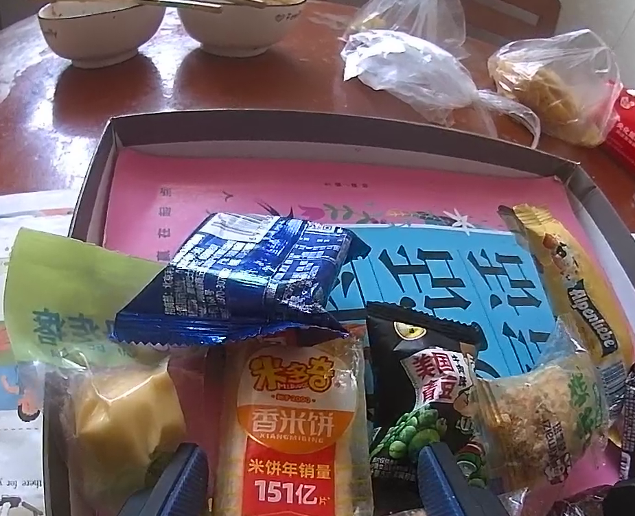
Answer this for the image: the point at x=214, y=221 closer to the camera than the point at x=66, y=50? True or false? True.
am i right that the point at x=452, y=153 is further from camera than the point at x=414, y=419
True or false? True.
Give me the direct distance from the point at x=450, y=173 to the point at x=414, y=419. 17.8 cm.
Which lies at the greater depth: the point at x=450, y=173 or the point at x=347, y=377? The point at x=450, y=173.
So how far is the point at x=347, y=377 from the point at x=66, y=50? 33.9 cm.
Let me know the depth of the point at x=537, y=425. 11.5 cm.
